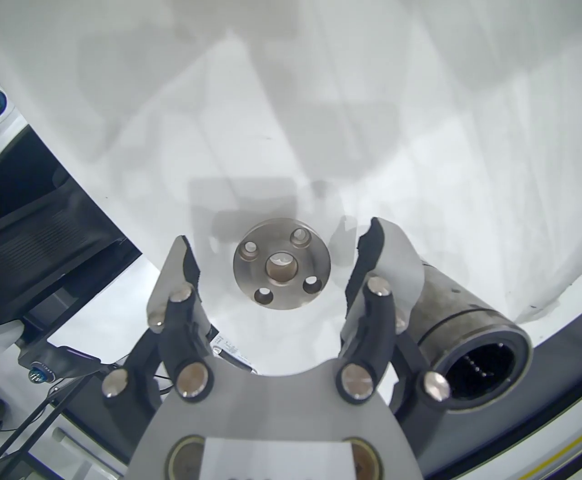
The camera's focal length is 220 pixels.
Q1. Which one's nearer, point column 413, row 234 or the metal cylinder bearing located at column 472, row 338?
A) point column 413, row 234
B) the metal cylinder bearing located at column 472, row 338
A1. B)

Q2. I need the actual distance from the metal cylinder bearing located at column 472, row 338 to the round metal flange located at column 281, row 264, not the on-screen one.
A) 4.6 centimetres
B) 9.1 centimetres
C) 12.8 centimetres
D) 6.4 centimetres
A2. B)

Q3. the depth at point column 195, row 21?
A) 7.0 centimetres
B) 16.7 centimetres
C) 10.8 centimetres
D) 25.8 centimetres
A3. C)

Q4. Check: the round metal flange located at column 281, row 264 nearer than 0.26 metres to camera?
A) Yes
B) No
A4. A)

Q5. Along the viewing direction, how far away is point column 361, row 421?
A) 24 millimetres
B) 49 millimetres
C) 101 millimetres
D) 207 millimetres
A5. B)

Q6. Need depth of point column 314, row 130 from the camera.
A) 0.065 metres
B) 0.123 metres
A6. B)

